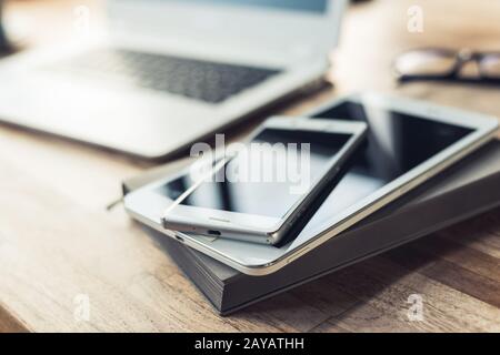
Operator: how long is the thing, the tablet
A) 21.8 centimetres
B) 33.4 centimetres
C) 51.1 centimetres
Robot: A) 21.8 centimetres
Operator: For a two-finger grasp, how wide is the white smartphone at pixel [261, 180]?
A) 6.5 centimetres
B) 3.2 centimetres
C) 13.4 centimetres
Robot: A) 6.5 centimetres
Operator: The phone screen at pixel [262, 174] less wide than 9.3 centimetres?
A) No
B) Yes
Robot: B) Yes
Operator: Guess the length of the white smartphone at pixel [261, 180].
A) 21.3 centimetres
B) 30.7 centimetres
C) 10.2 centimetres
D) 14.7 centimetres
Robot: D) 14.7 centimetres
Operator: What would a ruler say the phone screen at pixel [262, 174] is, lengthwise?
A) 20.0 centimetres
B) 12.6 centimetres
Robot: B) 12.6 centimetres
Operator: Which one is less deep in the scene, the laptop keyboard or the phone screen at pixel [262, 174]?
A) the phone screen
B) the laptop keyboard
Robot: A) the phone screen
